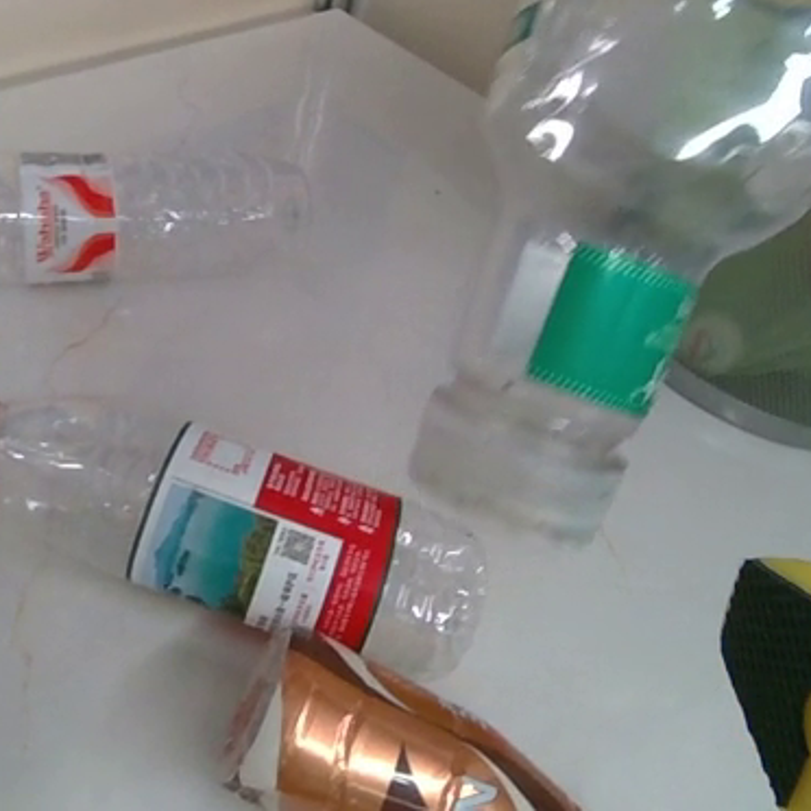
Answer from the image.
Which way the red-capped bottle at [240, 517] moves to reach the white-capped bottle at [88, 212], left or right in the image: left.
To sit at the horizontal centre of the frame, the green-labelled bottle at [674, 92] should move left.
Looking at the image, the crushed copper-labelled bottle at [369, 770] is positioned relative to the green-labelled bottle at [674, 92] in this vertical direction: down.
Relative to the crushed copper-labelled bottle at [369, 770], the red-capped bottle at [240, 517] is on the left in the image.
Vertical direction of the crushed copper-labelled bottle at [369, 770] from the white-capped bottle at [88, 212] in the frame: down
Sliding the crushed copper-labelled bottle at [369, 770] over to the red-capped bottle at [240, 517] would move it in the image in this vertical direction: up.
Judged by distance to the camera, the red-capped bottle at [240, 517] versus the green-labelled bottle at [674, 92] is farther.
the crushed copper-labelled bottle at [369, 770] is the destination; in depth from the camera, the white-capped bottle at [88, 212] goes closer
